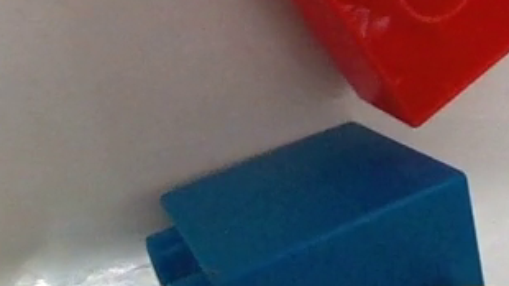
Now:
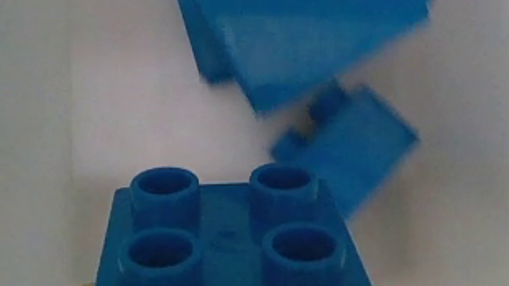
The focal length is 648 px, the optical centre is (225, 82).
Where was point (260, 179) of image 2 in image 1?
on the gripper
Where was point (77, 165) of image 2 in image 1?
out of view
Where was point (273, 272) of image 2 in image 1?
on the gripper
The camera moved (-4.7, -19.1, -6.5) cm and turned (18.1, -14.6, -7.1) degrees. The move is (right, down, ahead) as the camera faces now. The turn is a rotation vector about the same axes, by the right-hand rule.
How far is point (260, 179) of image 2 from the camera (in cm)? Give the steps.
In image 1: it moves with the camera, so can't triangulate
Depth by eye ≈ 8.9 cm
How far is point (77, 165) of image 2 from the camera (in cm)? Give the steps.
In image 1: out of view, so can't triangulate
Depth by eye ≈ 18.8 cm
